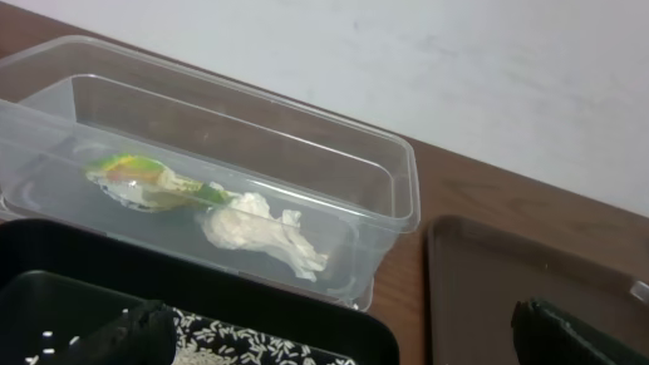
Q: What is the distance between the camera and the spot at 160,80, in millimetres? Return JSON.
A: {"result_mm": 381}
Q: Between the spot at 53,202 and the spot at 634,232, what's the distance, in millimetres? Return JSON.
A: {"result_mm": 730}
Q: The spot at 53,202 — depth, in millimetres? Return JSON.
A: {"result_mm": 315}
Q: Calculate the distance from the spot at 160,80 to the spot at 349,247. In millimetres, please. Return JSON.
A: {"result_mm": 236}
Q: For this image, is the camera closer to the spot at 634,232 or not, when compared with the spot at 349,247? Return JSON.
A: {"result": false}
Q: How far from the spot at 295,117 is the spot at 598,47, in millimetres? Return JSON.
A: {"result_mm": 442}
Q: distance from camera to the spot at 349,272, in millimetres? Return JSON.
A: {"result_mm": 317}
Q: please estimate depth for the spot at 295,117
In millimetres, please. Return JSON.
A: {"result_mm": 390}
